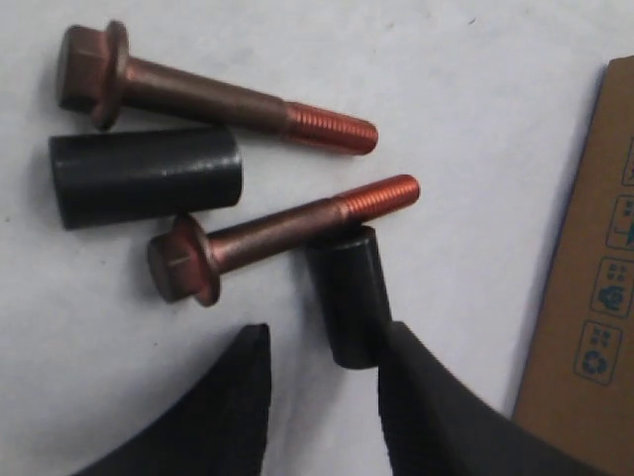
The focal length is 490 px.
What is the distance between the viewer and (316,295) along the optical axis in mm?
127

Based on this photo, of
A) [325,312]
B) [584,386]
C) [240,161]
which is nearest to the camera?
[240,161]

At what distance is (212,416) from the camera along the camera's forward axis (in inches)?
3.12

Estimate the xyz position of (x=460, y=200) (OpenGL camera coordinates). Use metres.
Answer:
(0.042, 0.005, -0.149)

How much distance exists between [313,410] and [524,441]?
69mm

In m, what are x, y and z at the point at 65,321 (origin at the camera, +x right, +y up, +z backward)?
(-0.052, -0.021, -0.099)

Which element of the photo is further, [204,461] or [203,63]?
[203,63]

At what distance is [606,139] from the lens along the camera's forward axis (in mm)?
161

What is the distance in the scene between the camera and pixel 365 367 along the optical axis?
12.0 centimetres

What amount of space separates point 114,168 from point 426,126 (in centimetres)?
8.6

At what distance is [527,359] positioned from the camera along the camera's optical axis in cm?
17.0

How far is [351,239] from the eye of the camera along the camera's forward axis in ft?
0.378

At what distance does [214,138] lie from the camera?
99mm

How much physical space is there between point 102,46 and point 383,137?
0.240ft

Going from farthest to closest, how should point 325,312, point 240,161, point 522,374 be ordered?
1. point 522,374
2. point 325,312
3. point 240,161

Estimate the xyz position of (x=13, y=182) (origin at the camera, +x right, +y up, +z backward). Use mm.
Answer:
(-58, 6, -92)

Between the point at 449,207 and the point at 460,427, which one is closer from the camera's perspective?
the point at 460,427

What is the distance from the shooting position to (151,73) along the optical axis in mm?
90

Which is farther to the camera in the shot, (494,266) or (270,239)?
(494,266)

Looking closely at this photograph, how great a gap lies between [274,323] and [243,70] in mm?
61

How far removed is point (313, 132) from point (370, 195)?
23mm

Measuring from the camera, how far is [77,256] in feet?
0.323

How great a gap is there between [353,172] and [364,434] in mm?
75
